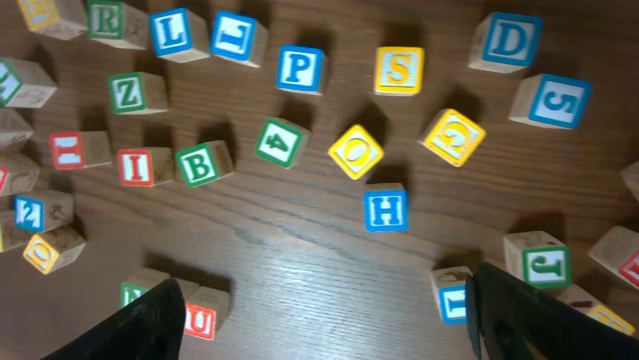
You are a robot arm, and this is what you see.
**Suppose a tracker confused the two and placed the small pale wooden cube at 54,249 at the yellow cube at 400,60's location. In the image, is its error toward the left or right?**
right

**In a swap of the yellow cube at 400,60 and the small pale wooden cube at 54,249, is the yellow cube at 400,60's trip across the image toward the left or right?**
left

